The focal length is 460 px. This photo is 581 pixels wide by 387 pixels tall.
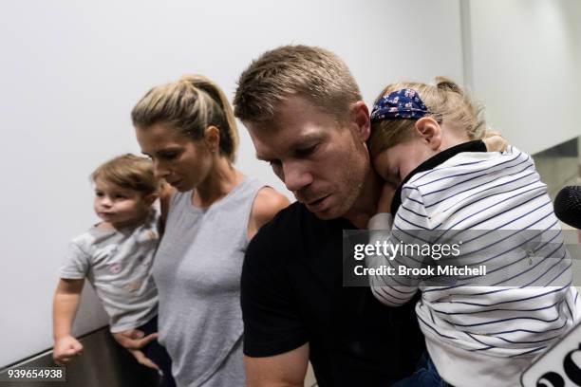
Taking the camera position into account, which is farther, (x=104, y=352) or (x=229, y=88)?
(x=229, y=88)

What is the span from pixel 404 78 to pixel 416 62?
7.4 inches

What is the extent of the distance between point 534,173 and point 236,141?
80cm

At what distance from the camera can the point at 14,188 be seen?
1164mm

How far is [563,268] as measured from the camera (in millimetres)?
754

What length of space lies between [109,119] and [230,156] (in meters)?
0.37

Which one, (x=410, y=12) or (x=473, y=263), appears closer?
(x=473, y=263)

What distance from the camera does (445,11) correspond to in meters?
3.02

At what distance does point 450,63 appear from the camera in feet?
10.2

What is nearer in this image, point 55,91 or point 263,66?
point 263,66

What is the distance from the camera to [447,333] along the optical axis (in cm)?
74

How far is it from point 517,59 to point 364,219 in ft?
11.8

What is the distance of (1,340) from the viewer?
1.14 meters

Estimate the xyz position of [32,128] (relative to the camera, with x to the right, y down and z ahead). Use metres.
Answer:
(-0.66, -0.17, 1.19)

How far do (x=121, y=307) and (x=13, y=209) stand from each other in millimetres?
388

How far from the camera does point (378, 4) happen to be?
240 cm

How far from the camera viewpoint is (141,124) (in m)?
1.21

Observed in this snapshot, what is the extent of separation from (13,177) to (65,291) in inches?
12.9

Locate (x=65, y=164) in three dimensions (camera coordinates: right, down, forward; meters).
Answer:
(-0.61, -0.08, 1.26)

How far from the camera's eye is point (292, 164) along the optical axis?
82 centimetres

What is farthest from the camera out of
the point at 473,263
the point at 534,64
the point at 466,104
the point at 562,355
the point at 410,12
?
the point at 534,64

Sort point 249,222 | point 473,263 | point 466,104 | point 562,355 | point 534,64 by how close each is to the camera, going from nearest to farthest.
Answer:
point 562,355
point 473,263
point 466,104
point 249,222
point 534,64

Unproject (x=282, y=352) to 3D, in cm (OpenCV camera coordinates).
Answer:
(-2, 31, 91)
